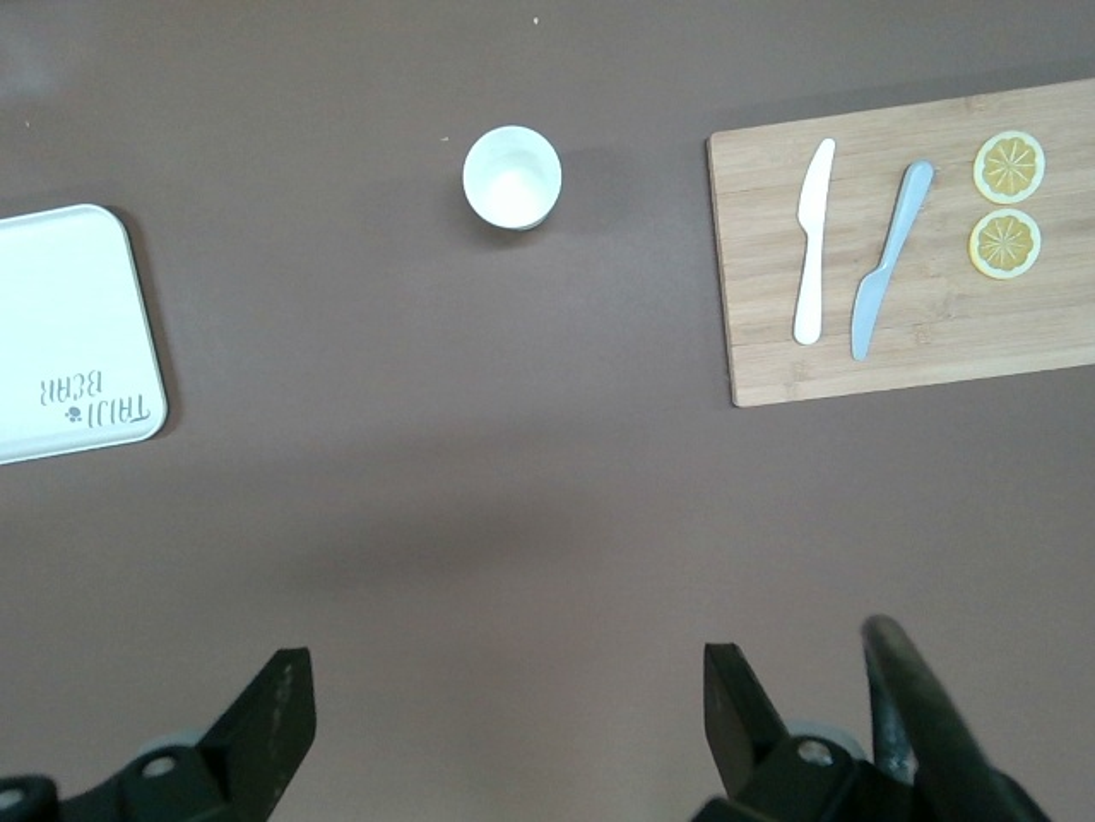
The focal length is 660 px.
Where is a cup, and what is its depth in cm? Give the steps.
Pixel: (510, 166)
Edge pixels: (489, 222), (534, 132)
Size in pixels = √((534 − 489)² + (222 − 132)²) = 101 px
True size ≈ 7.8 cm
Depth = focal length × true size / size in pixels = 660 × 7.8 / 101 = 51.0 cm
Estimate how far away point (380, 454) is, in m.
0.623
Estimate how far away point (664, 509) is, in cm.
61.8
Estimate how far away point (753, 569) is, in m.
0.621
